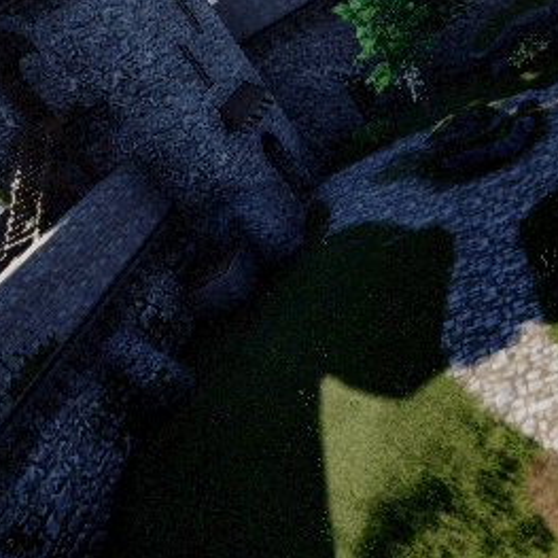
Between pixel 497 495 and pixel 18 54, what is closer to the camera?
pixel 497 495

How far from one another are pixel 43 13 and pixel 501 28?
20.7m

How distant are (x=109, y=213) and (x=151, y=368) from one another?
20.9ft

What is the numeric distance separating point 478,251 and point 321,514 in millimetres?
8683

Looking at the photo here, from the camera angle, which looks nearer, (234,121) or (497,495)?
(497,495)

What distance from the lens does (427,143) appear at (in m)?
26.8

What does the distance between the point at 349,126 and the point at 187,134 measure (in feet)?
51.3

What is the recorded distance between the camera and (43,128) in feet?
94.2

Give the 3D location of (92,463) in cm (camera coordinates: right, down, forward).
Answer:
(-527, 542, 2280)

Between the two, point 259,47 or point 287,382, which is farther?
point 259,47

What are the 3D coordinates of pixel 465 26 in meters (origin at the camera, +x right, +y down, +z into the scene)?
(10.93, -14.93, 37.64)

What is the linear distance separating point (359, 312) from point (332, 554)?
7818 mm

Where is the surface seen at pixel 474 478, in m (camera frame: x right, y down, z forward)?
(4.19, 4.23, 14.31)

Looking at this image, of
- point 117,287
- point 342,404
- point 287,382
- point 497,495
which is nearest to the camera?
point 497,495

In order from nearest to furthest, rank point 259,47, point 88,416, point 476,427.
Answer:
point 476,427
point 88,416
point 259,47

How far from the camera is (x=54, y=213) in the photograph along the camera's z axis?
31.4 meters

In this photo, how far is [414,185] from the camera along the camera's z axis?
27.8 meters

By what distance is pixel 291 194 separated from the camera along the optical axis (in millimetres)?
33835

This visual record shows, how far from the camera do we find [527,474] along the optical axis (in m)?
13.3

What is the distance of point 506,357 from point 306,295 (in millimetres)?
10901

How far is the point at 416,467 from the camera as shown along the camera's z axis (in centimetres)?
1552

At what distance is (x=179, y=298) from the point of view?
29.7 meters

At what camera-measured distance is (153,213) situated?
29.8m
